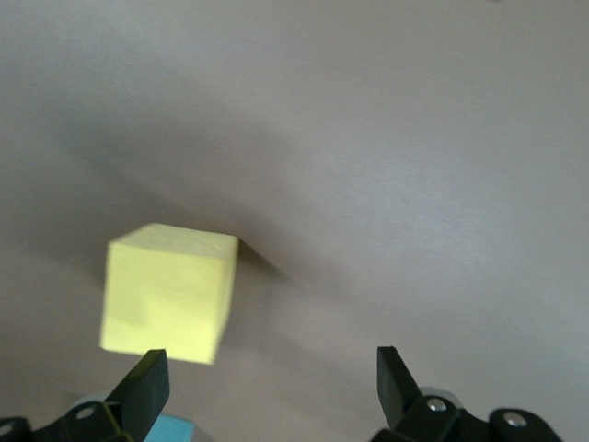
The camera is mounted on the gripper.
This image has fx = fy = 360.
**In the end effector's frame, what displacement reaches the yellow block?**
About 5.7cm left, 2.9cm up and 2.9cm forward.

